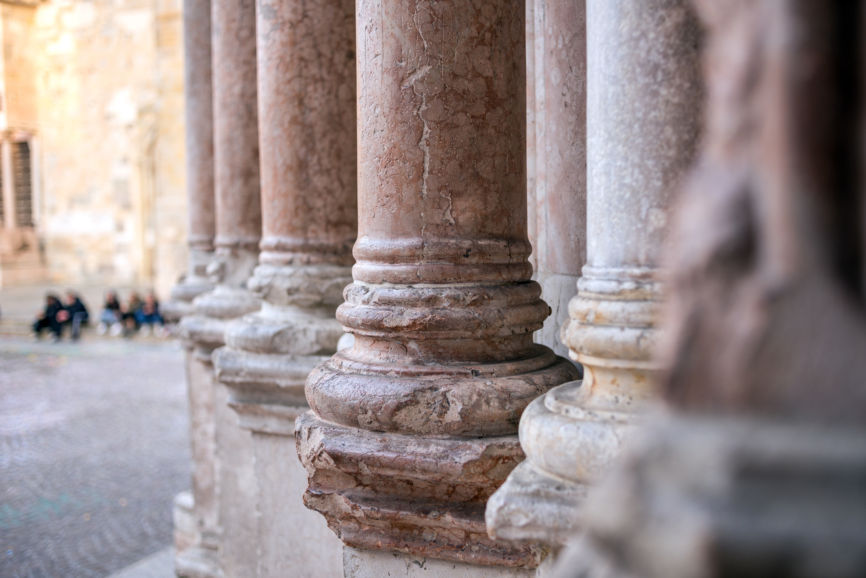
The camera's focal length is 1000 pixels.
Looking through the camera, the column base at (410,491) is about 1.47 m away.
